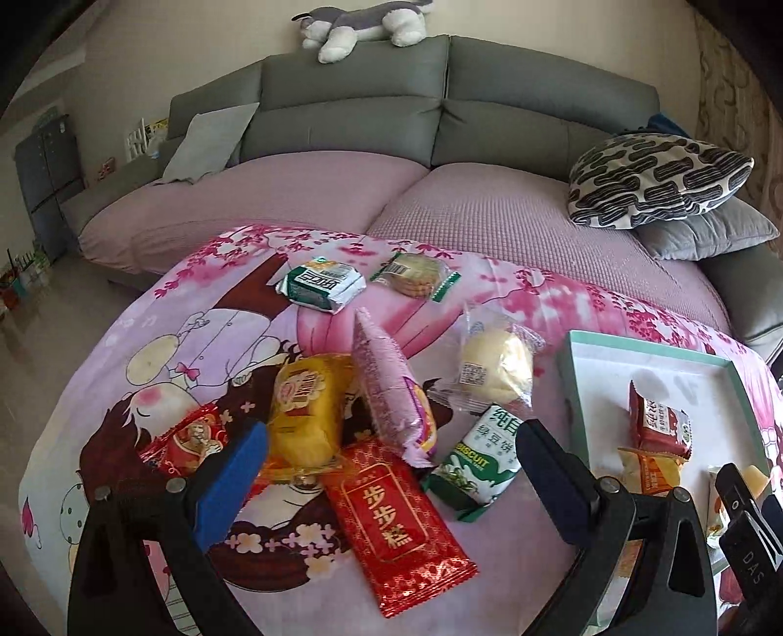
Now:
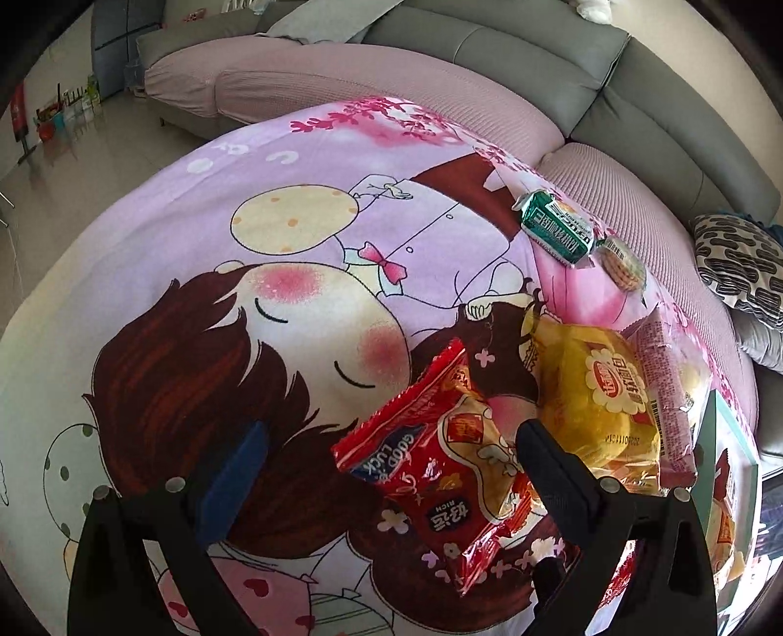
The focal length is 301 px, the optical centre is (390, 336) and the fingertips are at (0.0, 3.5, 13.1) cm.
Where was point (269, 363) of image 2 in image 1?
[145, 436]
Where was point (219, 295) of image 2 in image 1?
[124, 410]
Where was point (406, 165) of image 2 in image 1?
[215, 295]
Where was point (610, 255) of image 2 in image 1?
[393, 275]
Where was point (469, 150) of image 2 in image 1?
[270, 255]
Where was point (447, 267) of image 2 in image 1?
[222, 359]
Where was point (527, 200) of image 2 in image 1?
[284, 281]
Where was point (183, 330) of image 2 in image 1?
[113, 430]
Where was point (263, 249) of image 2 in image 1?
[138, 382]
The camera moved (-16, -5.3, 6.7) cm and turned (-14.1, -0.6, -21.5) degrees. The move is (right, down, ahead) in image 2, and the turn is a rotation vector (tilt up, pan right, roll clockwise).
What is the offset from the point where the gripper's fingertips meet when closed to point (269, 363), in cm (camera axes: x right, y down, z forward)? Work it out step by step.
Match in image 1: (145, 436)
Lens distortion: too large to triangulate
Depth by eye ~ 11.7 cm
Right of the camera ~ -5.0 cm
Down from the camera ~ 1.1 cm
Offset = (right, down, depth) - fingertips = (-5.0, 1.1, 11.7) - (0.0, 3.5, 13.1) = (-5.0, -2.4, -1.4) cm
If I closed now, would that point be between the fingertips? no
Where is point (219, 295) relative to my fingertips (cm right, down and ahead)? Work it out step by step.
Match in image 1: (124, 410)
Lens distortion: too large to triangulate
Depth by eye ~ 12.2 cm
Right of the camera ~ -7.8 cm
Down from the camera ~ -1.9 cm
Offset = (right, down, depth) - fingertips = (-7.8, -1.9, 12.2) - (0.0, 3.5, 13.1) = (-7.8, -5.4, -0.9) cm
If I closed now, would that point be between the fingertips? no
